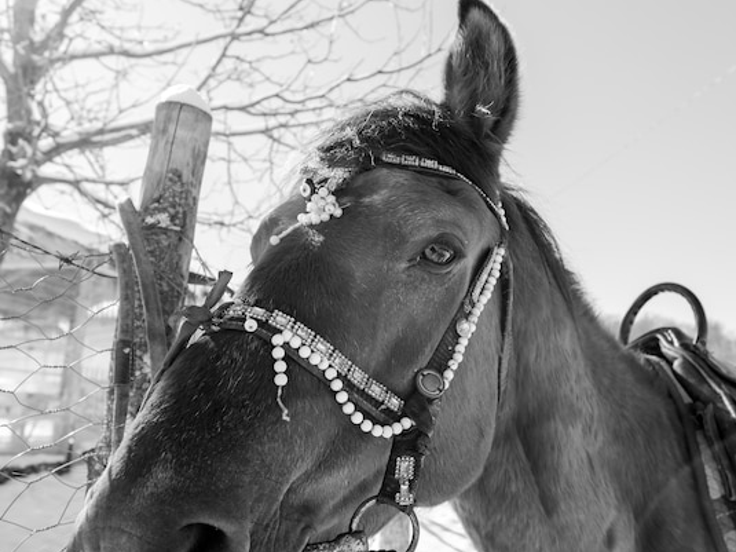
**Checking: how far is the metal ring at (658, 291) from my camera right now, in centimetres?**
Approx. 123.2 cm.

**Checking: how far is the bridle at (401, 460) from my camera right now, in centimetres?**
Approx. 68.7 cm.

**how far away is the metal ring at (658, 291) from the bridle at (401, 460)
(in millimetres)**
Approx. 710 mm.

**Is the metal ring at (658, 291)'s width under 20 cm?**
Yep.

